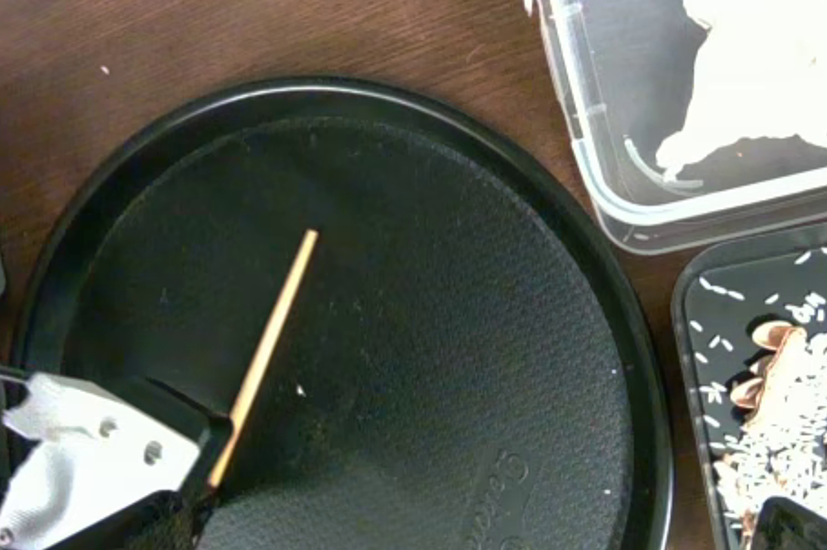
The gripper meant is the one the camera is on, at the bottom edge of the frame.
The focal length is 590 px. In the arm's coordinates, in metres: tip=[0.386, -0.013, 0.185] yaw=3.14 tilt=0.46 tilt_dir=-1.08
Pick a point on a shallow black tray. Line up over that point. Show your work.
Shallow black tray: at (447, 488)
Going straight down, the gripper lands at: (561, 374)
Error right in the picture: about -0.056 m
Error up in the picture: about -0.059 m
Picture right, in the arm's axes = (cos(yaw), sin(yaw)) = (cos(3.14), sin(3.14)) = (-1.000, 0.002)
Picture up, in the arm's axes = (-sin(yaw), cos(yaw)) = (-0.002, -1.000)
Move = error right * picture right + error up * picture up = -0.056 * (-1.000, 0.002) + (-0.059) * (-0.002, -1.000) = (0.056, 0.059) m
Target = tip + move = (0.386, -0.013) + (0.056, 0.059) = (0.442, 0.046) m
Distance to move = sqrt(0.056^2 + 0.059^2) = 0.081 m
Lined up before the move (within 0.02 m)? 0.081 >= 0.02, so no
